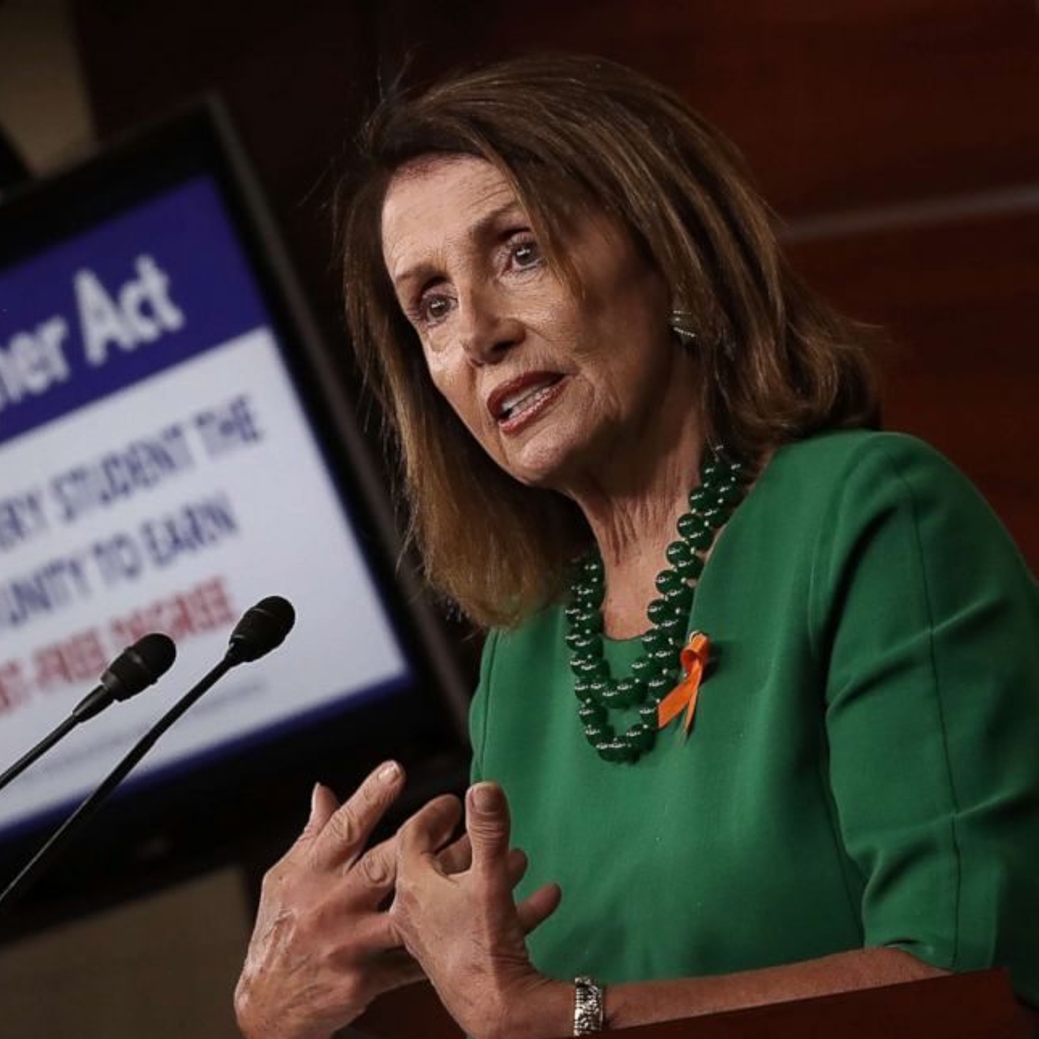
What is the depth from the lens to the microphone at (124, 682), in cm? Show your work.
Edge pixels: (77, 722), (166, 634)
Physical size across the view ~ 9.0 cm
Size in the image = sqrt((166 - 77)**2 + (722 - 634)**2) = 125 px
Focal length ~ 9960 px
Distance = focal length * physical size / size in the image = 9960 * 9.0 / 125 = 717.1 cm
